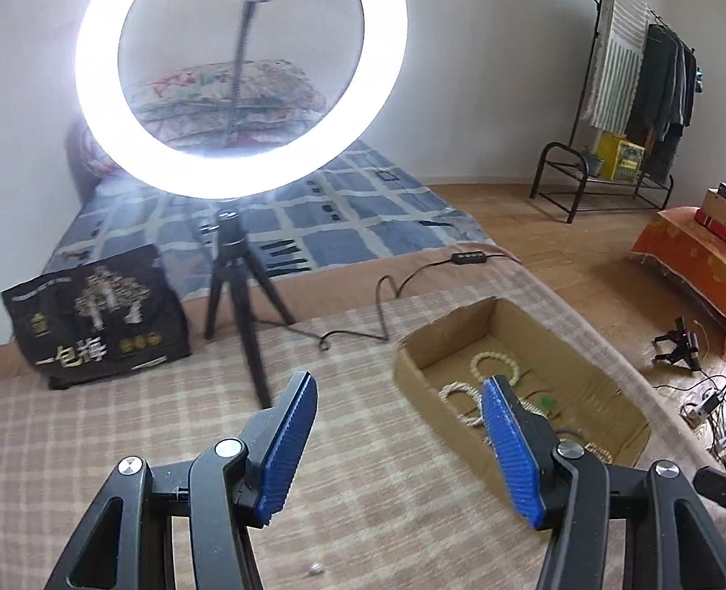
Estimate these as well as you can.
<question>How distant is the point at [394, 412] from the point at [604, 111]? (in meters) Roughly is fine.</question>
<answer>About 1.95 m</answer>
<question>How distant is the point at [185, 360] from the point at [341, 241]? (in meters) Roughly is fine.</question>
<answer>About 0.37 m</answer>
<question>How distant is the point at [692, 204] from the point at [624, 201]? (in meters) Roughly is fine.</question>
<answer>About 0.71 m</answer>
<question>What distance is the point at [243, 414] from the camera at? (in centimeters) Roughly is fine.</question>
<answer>About 34 cm</answer>
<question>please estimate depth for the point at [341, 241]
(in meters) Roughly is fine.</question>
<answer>About 0.66 m</answer>
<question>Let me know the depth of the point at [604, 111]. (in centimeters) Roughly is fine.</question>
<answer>About 137 cm</answer>
